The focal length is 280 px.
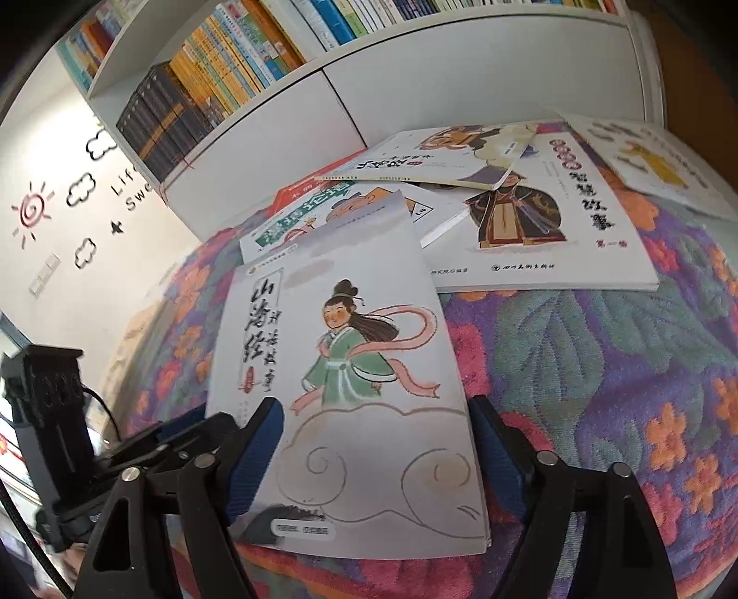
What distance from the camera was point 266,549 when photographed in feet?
0.345

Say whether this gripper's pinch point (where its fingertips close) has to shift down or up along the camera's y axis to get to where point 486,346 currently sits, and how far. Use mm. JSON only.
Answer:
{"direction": "up", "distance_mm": 27}

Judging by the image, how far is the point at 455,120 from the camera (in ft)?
1.061

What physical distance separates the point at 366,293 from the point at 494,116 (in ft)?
1.196

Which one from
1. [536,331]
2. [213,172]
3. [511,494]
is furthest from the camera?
[213,172]

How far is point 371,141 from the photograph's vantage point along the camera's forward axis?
38.2 cm

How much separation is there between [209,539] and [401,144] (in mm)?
404

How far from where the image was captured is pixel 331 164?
0.405 m

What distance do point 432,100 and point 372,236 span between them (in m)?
0.300

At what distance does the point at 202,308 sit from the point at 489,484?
1.125 ft

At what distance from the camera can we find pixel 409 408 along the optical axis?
118 millimetres

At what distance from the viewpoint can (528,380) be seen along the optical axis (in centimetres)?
10.7

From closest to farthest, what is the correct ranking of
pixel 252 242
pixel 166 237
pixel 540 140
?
pixel 540 140
pixel 252 242
pixel 166 237

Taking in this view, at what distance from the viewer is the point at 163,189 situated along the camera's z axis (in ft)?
1.580

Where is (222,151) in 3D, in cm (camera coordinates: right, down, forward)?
(-28.3, -33.2, 40.9)

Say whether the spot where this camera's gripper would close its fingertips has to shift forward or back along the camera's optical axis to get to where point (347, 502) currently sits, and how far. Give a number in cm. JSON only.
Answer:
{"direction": "back", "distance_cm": 2.3}

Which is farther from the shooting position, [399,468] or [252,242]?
[252,242]

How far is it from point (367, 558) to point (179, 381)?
0.805ft

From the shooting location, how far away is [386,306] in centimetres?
15.1

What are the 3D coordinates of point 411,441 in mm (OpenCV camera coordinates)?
(16, 47, 110)

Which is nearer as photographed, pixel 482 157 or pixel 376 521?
pixel 376 521

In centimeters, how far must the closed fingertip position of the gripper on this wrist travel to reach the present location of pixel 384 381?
1.2

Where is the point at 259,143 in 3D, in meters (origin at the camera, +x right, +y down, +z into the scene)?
(-0.198, -0.324, 0.397)

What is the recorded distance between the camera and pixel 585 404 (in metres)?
0.088

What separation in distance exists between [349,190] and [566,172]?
8.33 inches

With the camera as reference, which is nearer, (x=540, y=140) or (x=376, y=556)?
(x=376, y=556)

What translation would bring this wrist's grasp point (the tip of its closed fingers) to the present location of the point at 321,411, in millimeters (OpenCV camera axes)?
(-26, 6, 6)
